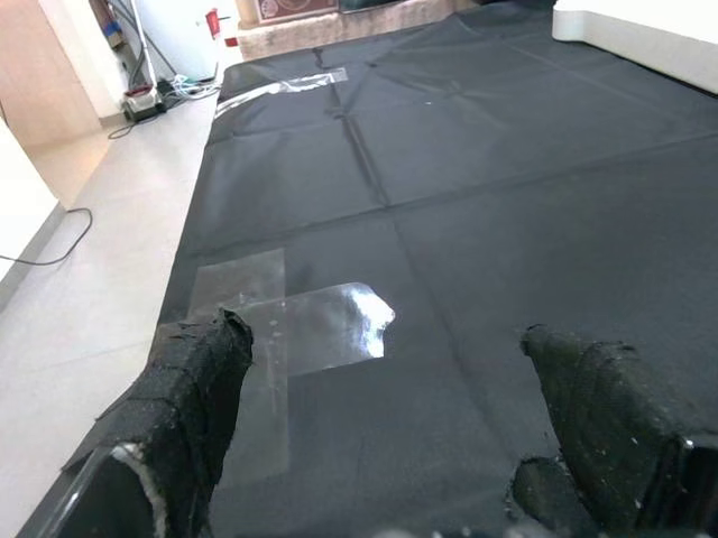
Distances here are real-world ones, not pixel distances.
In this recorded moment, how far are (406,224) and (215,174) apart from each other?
0.214m

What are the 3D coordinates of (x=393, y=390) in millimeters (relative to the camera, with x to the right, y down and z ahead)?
(14, 57, 212)

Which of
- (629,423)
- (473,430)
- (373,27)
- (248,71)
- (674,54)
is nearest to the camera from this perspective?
(629,423)

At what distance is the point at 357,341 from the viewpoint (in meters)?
0.240

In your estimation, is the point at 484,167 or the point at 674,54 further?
the point at 674,54

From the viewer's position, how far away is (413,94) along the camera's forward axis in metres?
0.511

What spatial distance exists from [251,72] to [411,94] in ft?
1.089

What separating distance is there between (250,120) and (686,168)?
42.5 cm

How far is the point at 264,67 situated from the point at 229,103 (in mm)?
174

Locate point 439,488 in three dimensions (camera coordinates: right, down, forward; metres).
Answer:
(0.029, 0.083, 0.172)

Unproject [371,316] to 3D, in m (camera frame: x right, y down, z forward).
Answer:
(0.005, 0.026, 0.252)

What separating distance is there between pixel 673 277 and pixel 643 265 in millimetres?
15

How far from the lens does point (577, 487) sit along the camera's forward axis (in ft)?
0.272

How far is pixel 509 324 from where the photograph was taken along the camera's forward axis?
0.224m

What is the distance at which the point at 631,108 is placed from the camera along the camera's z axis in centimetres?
39.7

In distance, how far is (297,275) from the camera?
29.0 centimetres

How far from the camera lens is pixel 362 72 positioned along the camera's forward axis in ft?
2.029

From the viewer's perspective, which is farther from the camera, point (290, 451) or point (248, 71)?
point (248, 71)

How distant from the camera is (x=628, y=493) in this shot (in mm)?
69

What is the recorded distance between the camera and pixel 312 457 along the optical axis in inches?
7.56

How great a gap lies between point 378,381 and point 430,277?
0.074m

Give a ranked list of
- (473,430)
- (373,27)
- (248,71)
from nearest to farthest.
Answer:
(473,430) → (248,71) → (373,27)

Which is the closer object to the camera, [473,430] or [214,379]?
[214,379]
